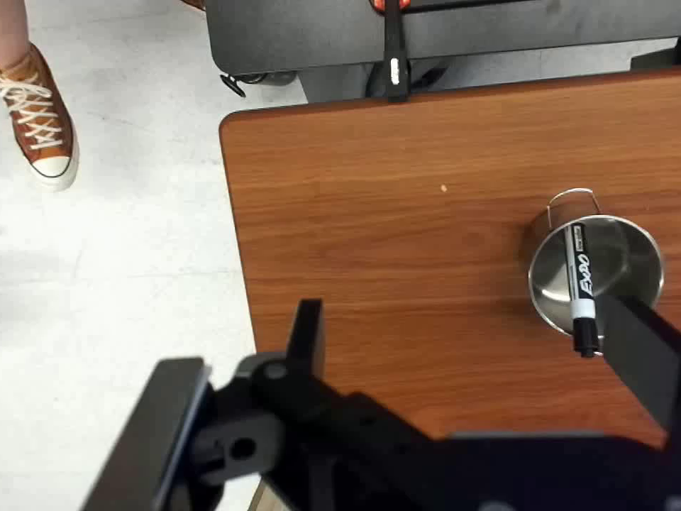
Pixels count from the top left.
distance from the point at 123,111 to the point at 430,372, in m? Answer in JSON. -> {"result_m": 1.1}
